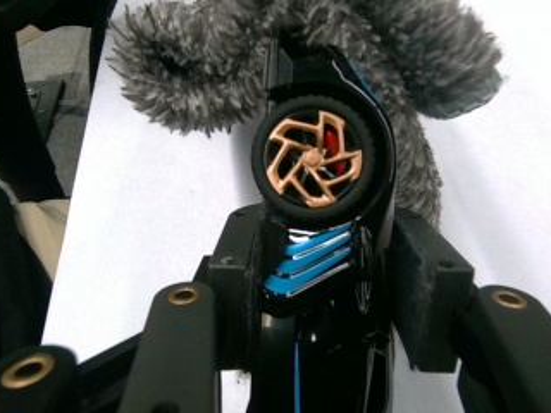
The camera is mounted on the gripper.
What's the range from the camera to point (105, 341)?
16.5 cm
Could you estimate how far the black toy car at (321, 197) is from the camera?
8.2 cm
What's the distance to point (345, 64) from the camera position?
7.8 cm
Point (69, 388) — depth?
5.3 cm
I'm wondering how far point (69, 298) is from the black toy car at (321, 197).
14.9 cm
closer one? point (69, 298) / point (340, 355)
point (340, 355)
